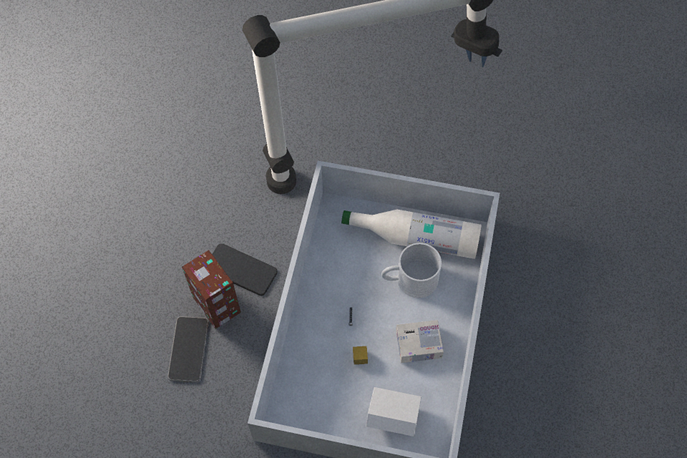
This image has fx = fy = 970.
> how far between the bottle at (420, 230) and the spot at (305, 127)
42 centimetres.
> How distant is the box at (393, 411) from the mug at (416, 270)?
34 centimetres.
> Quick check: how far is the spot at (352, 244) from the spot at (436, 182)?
23 centimetres.
